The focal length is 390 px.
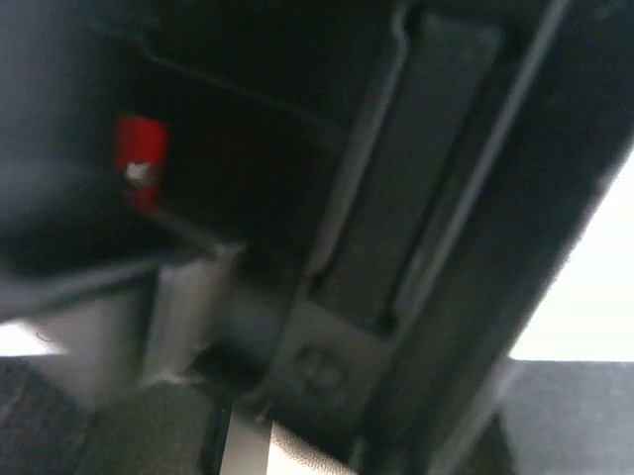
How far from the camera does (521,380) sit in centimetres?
3.4

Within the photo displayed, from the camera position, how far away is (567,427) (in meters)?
0.03

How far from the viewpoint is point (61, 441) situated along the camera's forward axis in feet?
0.10

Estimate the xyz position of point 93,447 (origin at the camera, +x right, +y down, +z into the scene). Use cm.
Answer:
(-1.7, 1.6, 3.0)

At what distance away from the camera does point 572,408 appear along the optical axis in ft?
0.11

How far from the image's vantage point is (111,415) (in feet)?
0.11

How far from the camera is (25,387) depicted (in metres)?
0.03

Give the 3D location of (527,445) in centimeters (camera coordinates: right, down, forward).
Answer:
(1.6, 1.6, 2.9)

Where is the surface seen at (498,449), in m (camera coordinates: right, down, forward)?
(0.014, 0.016, 0.029)

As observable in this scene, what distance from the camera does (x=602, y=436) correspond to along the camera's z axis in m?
0.03

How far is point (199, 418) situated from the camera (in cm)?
5.1

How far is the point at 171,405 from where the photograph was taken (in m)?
0.04
